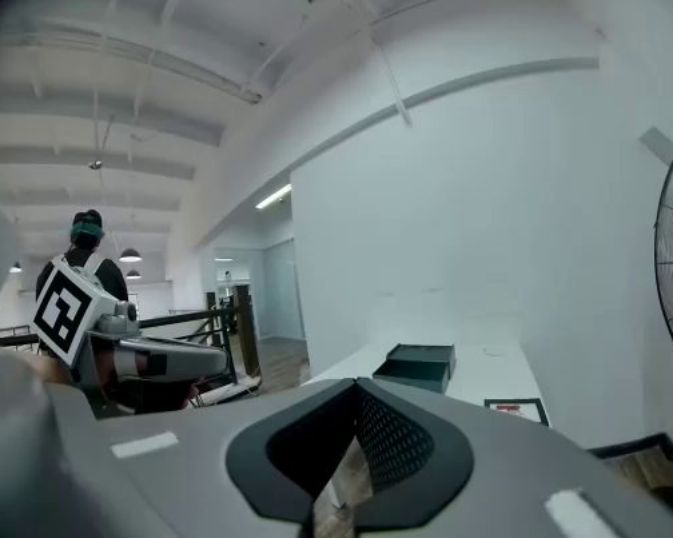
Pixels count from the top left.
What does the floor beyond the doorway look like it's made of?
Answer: It looks like wood or wood-style planks.
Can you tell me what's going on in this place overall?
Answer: This is a wide, curved view of a bright indoor space with pale walls and a high ceiling with exposed beams. A grey gripper with dark fingers fills the foreground, with a white table holding a dark container beyond it. On the left, a person in dark clothes stands facing away near a railing, next to a black-and-white square marker.
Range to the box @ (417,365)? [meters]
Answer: 0.62
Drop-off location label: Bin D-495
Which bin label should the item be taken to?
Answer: It should go to bin D-495.
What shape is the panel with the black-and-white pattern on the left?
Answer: Square, tilted at an angle
